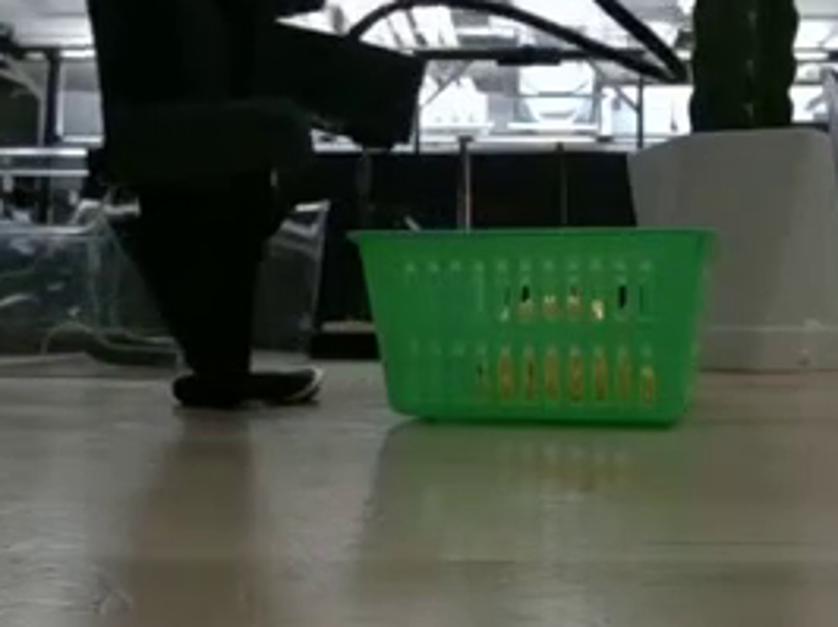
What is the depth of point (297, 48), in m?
0.36
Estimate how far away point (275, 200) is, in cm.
33.0
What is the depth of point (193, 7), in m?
0.34
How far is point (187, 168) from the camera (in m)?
0.28
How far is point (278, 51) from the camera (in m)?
0.35
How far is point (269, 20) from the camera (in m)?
0.35
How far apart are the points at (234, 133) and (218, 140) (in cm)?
0.5
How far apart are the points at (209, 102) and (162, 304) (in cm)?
8.9
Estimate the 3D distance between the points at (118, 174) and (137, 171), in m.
0.005
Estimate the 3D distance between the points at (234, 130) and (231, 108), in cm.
0.6
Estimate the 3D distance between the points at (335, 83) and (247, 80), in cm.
3.0
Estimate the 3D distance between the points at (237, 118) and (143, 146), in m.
0.03
